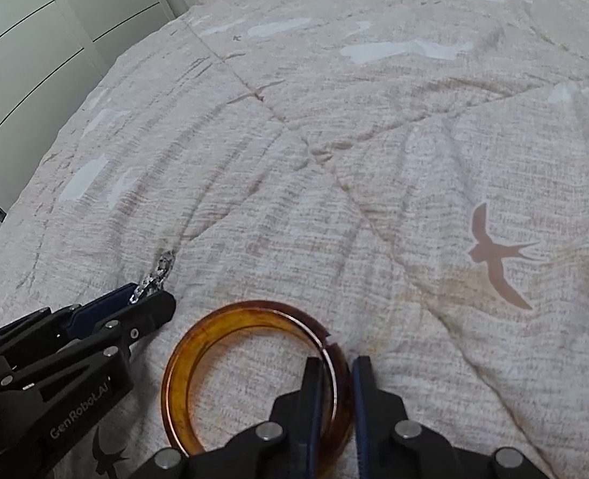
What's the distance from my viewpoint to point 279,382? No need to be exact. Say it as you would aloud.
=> Eleven centimetres
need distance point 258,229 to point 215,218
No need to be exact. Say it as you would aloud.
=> Three centimetres
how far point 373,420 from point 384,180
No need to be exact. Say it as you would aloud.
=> Eleven centimetres
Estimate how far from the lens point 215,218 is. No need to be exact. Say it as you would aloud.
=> Eighteen centimetres
